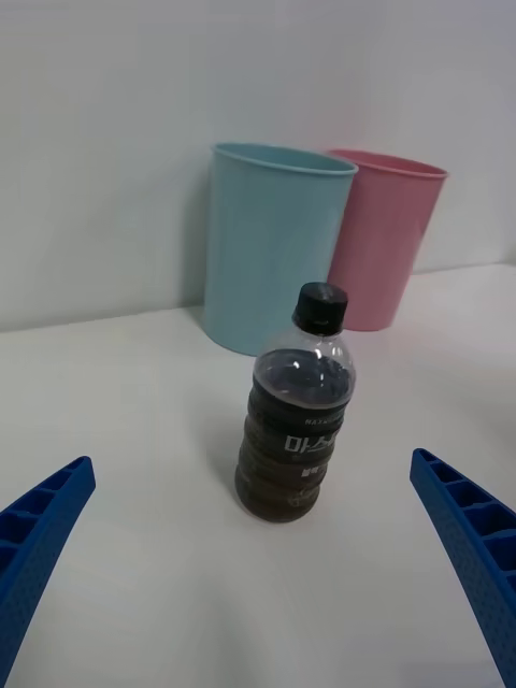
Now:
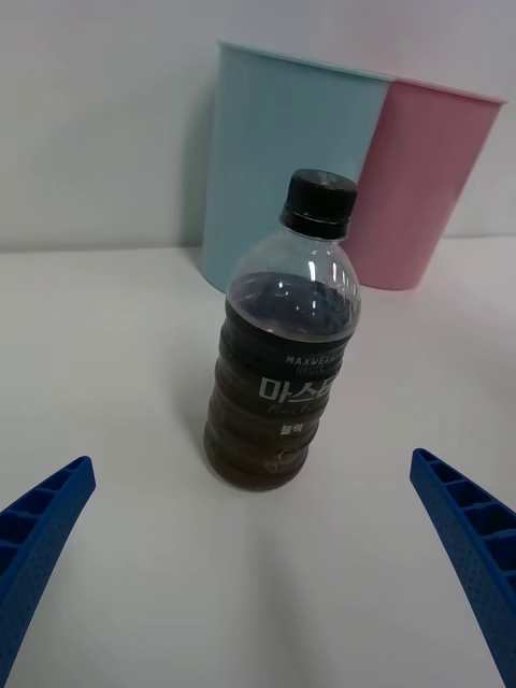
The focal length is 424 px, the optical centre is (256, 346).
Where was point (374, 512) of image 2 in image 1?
[378, 530]
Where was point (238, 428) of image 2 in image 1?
[267, 474]
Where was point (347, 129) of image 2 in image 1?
[324, 213]
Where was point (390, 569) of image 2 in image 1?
[396, 574]
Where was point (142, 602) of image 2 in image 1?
[211, 620]
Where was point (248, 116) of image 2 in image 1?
[243, 208]
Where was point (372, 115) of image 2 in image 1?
[343, 200]
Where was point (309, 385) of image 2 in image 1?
[322, 438]
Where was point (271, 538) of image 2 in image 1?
[301, 559]
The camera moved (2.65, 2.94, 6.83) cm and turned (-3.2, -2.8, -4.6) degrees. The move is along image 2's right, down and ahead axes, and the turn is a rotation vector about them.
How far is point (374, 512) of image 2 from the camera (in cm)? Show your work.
Same point in image 1: (378, 530)
Lens distortion: small
Corrected for the turn = (378, 530) rotated by (3.2, 2.8, 4.6) degrees = (383, 515)
Disparity in x = 383 − 374 = 9 px, too small to triangulate
Depth by eye ≈ 25.9 cm
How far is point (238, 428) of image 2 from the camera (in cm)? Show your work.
Same point in image 1: (267, 474)
Lens distortion: small
Corrected for the turn = (267, 474) rotated by (3.2, 2.8, 4.6) degrees = (278, 450)
Disparity in x = 278 − 238 = 40 px
Pixels from centre = 278 − 256 = 22 px
Depth = (focal length × move right − pixels from centre × move ahead) / disparity = (424 × 2.65 − 22 × 6.83) / 40 = (1123.6 − 150.26) / 40 = 973.34 / 40 = 24.3 cm
